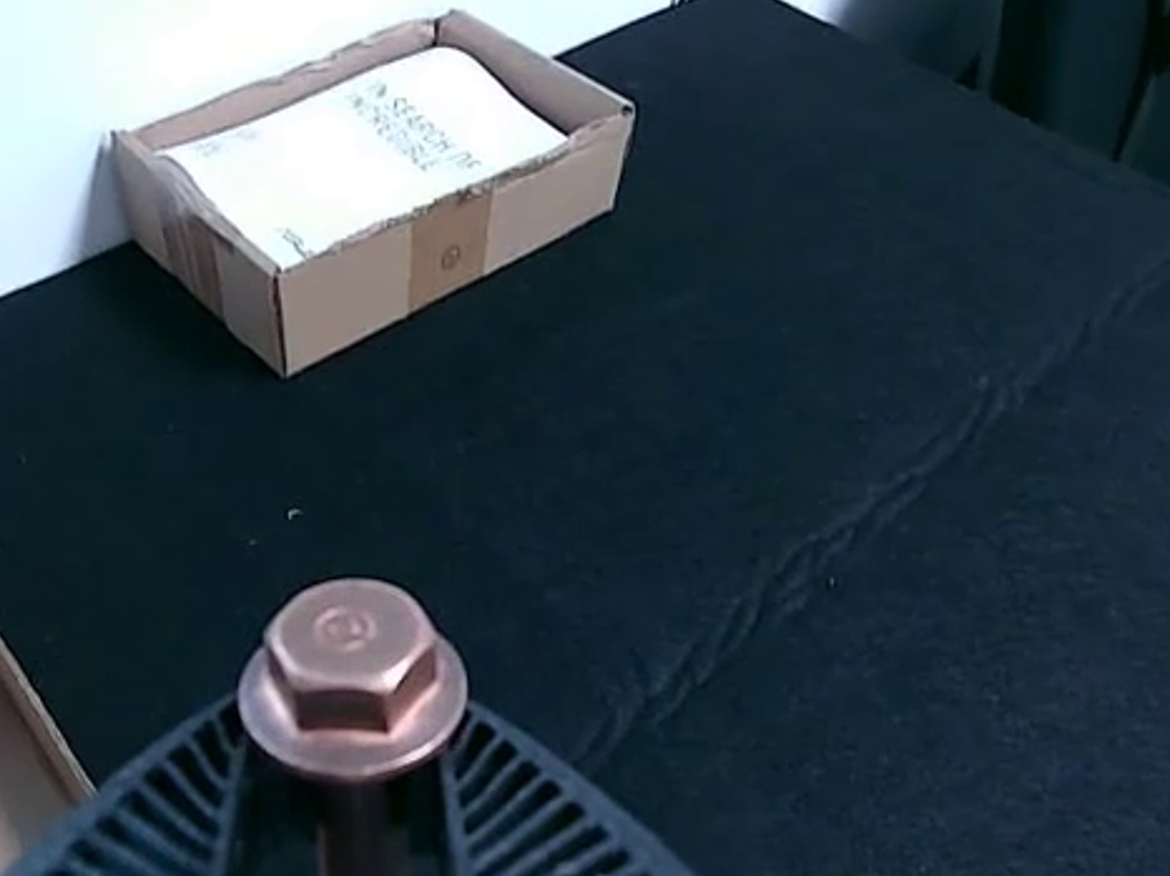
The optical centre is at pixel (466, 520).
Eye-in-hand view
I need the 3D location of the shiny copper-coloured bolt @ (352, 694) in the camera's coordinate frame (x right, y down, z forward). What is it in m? (-0.011, 0.017, 0.108)
